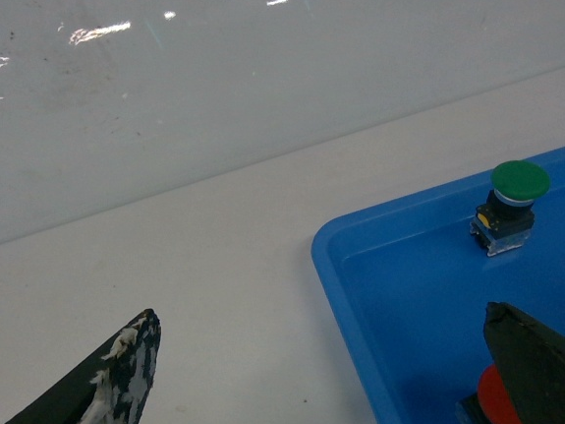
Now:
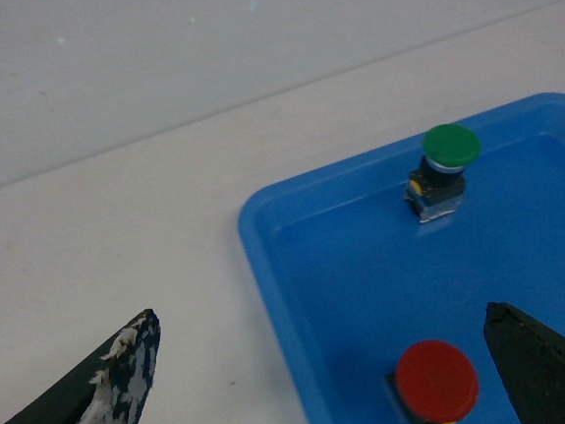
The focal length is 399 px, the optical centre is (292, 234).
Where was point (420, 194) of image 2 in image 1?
[487, 227]
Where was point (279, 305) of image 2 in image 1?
[353, 327]
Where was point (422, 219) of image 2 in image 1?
[489, 253]
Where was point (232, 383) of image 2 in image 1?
[305, 401]
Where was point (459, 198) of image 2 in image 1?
[527, 232]
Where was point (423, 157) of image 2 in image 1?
[491, 191]
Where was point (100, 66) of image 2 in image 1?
[188, 110]
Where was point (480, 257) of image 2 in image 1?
[551, 291]
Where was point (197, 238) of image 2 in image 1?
[270, 264]
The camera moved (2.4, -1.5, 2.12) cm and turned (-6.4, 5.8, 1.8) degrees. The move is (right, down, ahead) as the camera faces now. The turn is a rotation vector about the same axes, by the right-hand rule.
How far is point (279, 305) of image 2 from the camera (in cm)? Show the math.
In image 1: (353, 327)
Lens distortion: small
Corrected for the turn = (353, 327) rotated by (6.4, -5.8, -1.8) degrees = (313, 279)
Disparity in x = 313 − 279 = 34 px
Pixels from centre = 313 − 292 = 21 px
Depth = (focal length × move right − pixels from centre × move ahead) ÷ disparity = (399 × 2.4 − 21 × 2.12) ÷ 34 = (957.6 − 44.52) ÷ 34 = 913.08 ÷ 34 = 26.9 cm
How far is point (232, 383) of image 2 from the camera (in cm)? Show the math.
In image 1: (305, 401)
Lens distortion: small
Corrected for the turn = (305, 401) rotated by (6.4, -5.8, -1.8) degrees = (269, 351)
Disparity in x = 269 − 232 = 37 px
Pixels from centre = 269 − 292 = -23 px
Depth = (focal length × move right − pixels from centre × move ahead) ÷ disparity = (399 × 2.4 − (-23) × 2.12) ÷ 37 = (957.6 − (-48.76)) ÷ 37 = 1006.36 ÷ 37 = 27.2 cm
